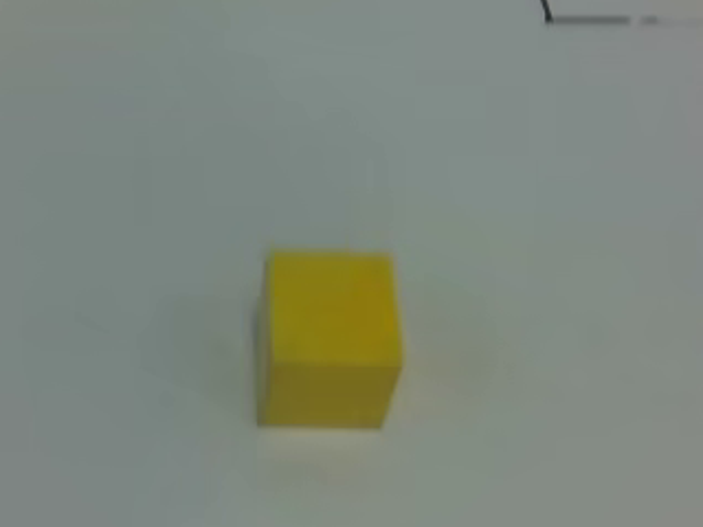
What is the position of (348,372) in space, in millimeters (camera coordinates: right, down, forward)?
(-1, 31, 375)

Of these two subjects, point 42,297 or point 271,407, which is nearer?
point 271,407

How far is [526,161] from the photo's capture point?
1.584 ft

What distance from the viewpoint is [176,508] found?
38.1cm

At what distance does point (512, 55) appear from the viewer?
514 mm

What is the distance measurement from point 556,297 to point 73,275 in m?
0.160

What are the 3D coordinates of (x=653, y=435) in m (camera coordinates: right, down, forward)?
(0.094, 0.054, 0.423)

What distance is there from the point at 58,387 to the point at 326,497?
3.43 inches

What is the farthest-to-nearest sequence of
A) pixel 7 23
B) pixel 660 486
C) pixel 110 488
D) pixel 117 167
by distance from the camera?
1. pixel 7 23
2. pixel 117 167
3. pixel 660 486
4. pixel 110 488

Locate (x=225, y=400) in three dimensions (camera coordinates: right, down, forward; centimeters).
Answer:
(-3.9, 4.2, 40.4)

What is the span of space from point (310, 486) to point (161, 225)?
10.5 cm

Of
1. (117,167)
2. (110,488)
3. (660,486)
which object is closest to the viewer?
(110,488)

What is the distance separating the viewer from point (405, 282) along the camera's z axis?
44.2 cm

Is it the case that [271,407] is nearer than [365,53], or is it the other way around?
[271,407]

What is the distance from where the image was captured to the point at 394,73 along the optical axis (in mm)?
499

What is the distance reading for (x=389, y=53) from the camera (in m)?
0.505

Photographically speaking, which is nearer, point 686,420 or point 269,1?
point 686,420

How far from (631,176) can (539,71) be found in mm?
57

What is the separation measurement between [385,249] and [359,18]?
0.111 m

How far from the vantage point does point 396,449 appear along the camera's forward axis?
0.405 meters

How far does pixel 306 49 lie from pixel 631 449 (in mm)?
190

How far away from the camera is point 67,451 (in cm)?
38.6

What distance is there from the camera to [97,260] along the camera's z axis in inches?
16.84
